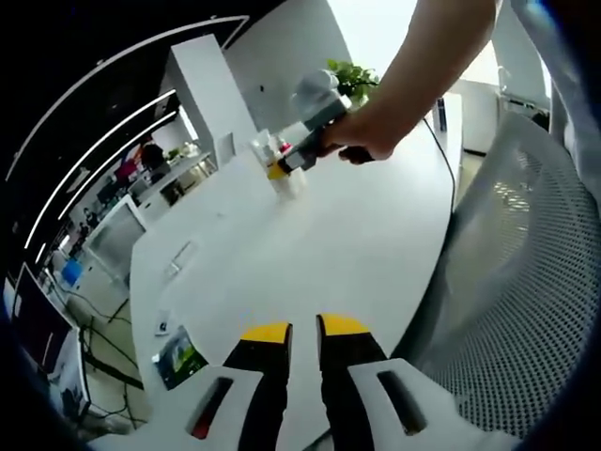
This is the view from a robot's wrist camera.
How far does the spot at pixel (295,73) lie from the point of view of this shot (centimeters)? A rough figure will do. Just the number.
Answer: 238
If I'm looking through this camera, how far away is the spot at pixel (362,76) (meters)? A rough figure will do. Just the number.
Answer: 0.81
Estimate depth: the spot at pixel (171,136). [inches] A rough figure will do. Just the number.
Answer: 167
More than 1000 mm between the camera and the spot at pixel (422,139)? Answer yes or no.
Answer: No.
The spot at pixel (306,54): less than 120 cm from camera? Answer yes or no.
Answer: No.
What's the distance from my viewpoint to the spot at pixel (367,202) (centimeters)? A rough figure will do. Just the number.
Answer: 40
